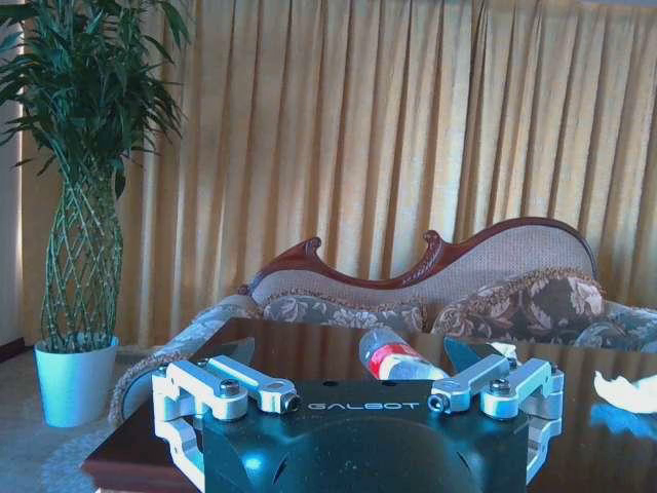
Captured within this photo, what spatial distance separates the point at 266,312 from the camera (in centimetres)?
167.1

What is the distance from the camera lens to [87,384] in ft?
5.81

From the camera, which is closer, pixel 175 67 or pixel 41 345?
pixel 41 345

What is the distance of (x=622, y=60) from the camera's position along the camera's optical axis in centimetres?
239.4

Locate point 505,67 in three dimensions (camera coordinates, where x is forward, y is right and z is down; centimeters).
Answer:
(239.3, 104.4, -109.6)

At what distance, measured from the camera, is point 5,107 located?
7.204ft

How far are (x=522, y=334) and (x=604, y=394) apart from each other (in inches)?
47.20

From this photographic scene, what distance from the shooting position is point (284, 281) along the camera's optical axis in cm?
186.7

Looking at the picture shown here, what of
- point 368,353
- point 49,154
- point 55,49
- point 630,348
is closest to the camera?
point 368,353

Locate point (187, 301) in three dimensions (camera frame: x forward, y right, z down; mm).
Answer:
(2498, -886, 312)

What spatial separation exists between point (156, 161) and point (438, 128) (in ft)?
5.60

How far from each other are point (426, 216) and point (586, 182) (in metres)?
1.02

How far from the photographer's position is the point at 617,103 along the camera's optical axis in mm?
2414

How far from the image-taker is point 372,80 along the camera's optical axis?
7.808 feet

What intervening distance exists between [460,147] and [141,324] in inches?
87.00

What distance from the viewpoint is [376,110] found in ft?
7.89

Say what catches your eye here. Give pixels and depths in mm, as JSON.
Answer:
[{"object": "white paper", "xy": [628, 390], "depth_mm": 508}, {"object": "bottle", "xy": [395, 359], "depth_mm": 475}]

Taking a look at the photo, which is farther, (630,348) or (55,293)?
(55,293)
